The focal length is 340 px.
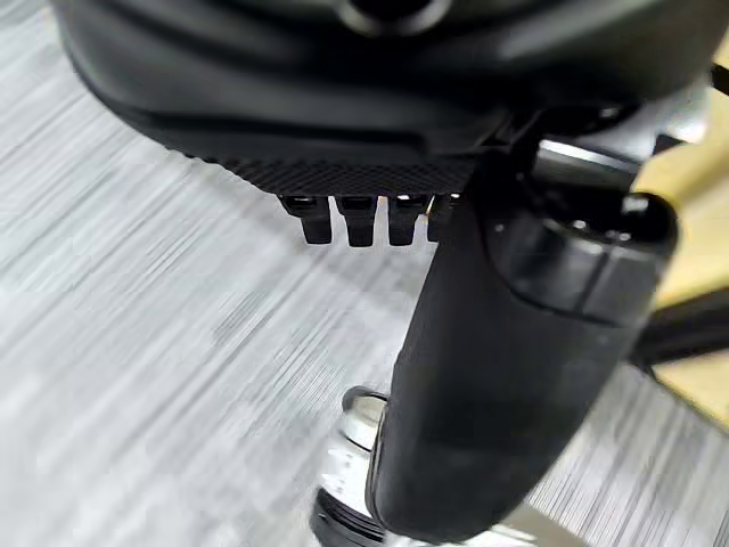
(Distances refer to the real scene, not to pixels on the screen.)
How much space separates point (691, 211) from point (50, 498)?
3.089ft

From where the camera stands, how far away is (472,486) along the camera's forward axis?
7.8 cm

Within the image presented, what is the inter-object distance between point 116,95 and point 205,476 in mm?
654

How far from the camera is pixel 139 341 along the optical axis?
0.605 meters

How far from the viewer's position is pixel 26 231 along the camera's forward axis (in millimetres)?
651

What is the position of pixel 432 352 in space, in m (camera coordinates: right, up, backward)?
(0.010, -0.013, -0.069)

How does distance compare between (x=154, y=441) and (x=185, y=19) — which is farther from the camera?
(x=154, y=441)

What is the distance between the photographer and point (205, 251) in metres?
0.672

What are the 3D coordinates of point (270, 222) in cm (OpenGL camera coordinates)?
(-23.3, 13.0, -70.4)

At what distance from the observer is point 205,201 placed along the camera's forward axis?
2.323 feet

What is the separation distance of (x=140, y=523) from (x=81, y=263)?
46.5 cm

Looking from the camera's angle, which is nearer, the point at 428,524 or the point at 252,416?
the point at 428,524

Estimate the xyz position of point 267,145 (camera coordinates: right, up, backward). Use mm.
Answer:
(-20, 24, -58)

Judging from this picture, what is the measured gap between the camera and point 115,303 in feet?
2.043

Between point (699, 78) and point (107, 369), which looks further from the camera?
point (107, 369)

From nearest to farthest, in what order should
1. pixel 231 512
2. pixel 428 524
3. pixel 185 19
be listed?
pixel 185 19 → pixel 428 524 → pixel 231 512

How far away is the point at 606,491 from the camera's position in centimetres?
59.4

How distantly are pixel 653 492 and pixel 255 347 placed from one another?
0.744m

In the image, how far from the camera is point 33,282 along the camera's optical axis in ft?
2.035

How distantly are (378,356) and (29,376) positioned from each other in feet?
1.946

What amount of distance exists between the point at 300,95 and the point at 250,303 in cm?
64.8

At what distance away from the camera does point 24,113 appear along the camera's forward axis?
2.432 feet

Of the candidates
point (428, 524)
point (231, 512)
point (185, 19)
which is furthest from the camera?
point (231, 512)
